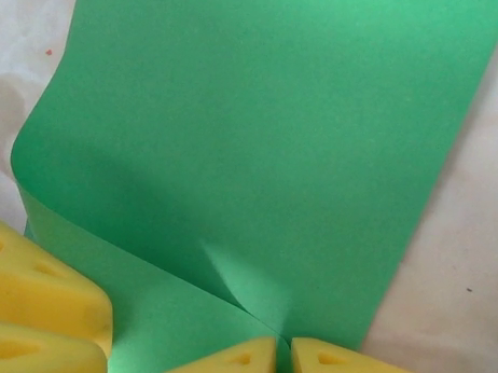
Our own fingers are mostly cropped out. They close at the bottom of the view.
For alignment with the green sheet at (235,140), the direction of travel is left.
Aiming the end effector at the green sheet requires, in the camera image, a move up.
